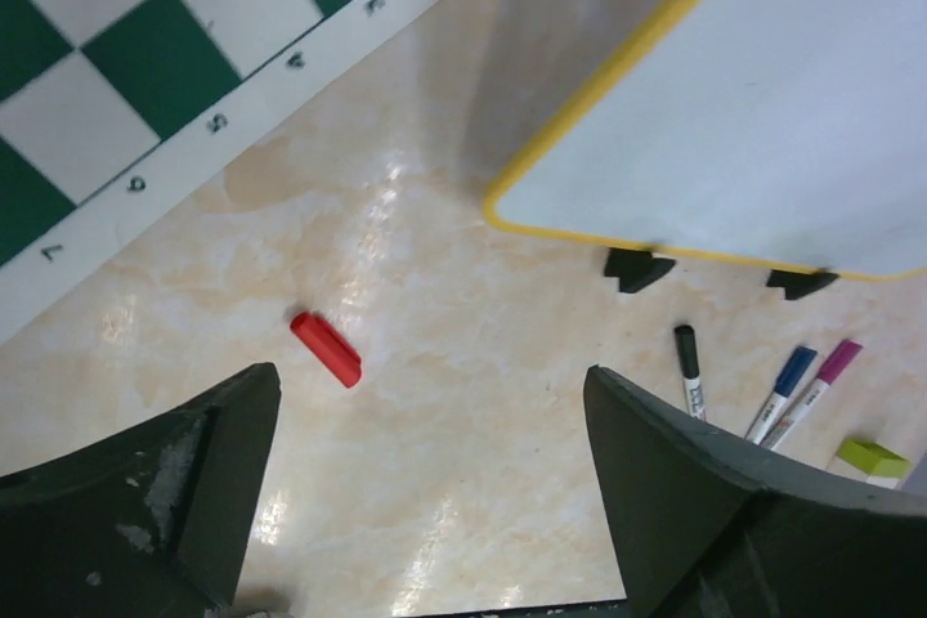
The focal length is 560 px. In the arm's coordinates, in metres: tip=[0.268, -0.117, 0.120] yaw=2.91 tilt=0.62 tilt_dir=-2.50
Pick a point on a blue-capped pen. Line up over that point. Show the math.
Blue-capped pen: pixel (801, 357)
Where the gripper would land: (320, 260)
Gap right in the picture ≈ 0.366 m
Gap up in the picture ≈ -0.125 m
Picture right, in the arm's axes = (cos(yaw), sin(yaw)) = (cos(2.91), sin(2.91)) = (-0.973, 0.230)
Picture up, in the arm's axes = (-sin(yaw), cos(yaw)) = (-0.230, -0.973)
Move = gap right × picture right + gap up × picture up = 0.366 × (-0.973, 0.230) + (-0.125) × (-0.230, -0.973) = (-0.327, 0.206) m
Goal = tip + move = (0.268, -0.117) + (-0.327, 0.206) = (-0.059, 0.089) m
Distance to move = √((-0.327)² + 0.206²) = 0.386 m
Already lined up (within 0.02 m)? 0.386 ≥ 0.02, so no
